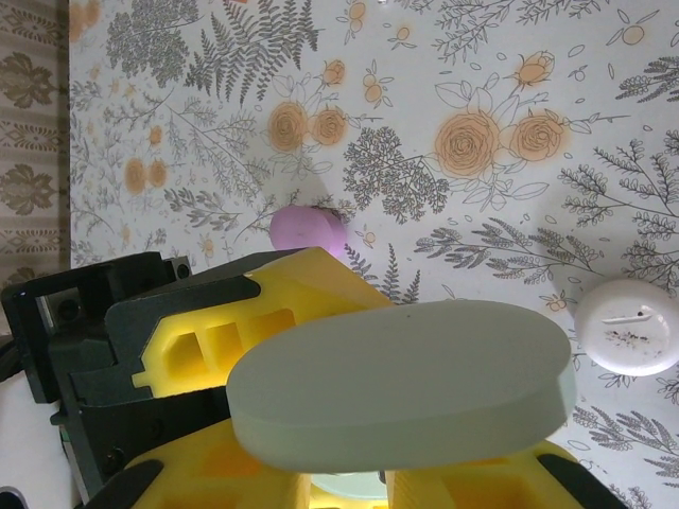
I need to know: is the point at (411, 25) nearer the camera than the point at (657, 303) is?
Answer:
No
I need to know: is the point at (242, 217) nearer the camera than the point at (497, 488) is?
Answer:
No
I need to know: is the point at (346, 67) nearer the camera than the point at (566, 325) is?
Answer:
No
